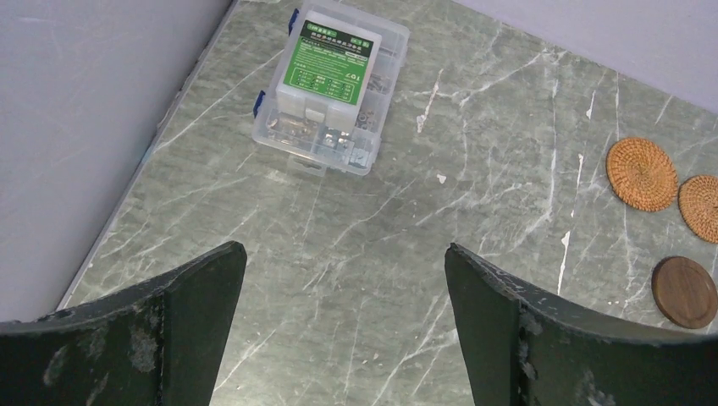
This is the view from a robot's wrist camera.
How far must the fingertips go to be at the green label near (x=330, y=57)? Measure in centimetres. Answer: 28.1 centimetres
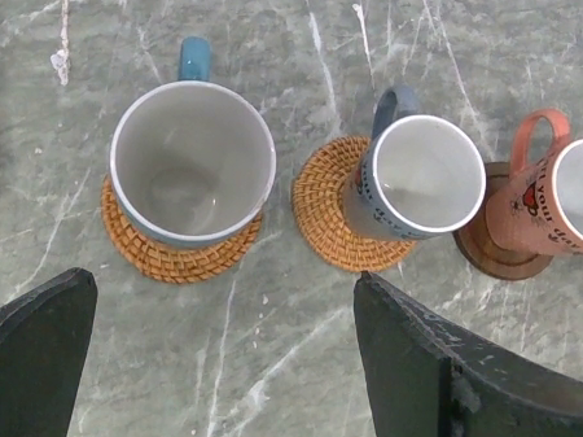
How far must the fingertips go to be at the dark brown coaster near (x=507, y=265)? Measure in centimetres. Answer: 32.7 centimetres
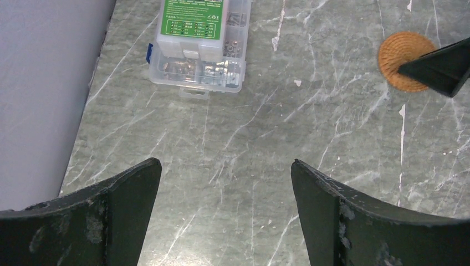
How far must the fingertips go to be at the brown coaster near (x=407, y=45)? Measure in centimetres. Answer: 42.5 centimetres
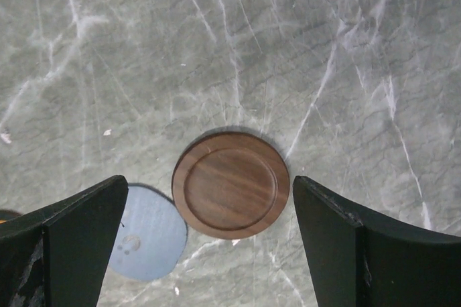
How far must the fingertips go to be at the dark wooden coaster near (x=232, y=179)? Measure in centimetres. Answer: 7.5 centimetres
